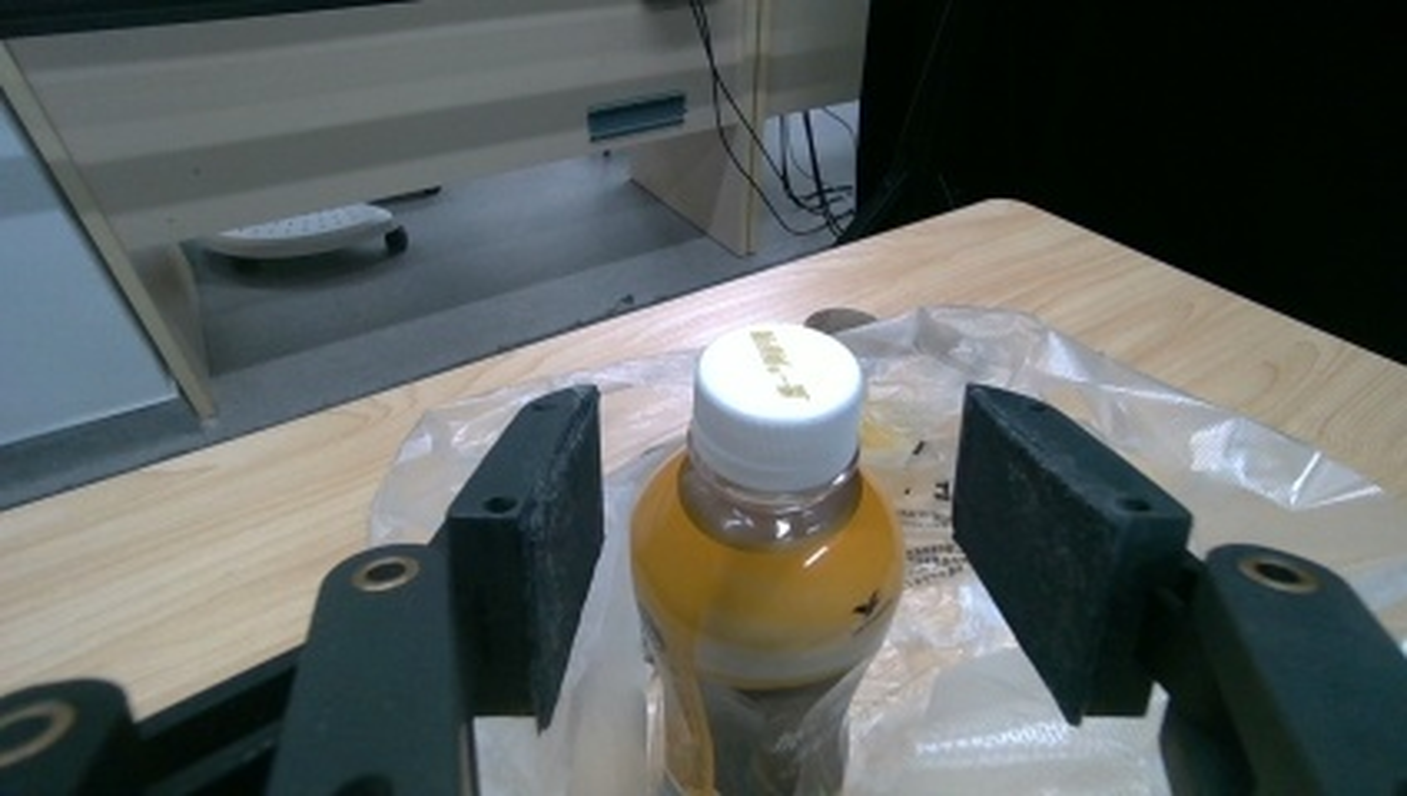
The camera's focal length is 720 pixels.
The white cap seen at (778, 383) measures 3 cm across.
